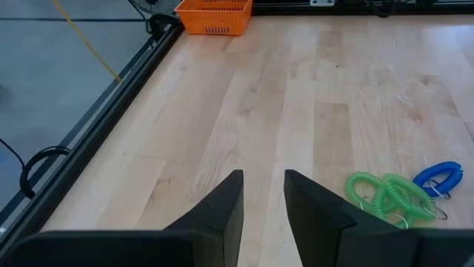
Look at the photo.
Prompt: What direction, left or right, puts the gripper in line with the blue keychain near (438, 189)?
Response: Right, I think.

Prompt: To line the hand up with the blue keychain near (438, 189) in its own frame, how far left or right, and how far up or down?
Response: It's 202 millimetres right and 84 millimetres down in the gripper's frame.

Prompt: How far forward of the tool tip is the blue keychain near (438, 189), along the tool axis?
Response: Roughly 123 millimetres ahead of the tips.

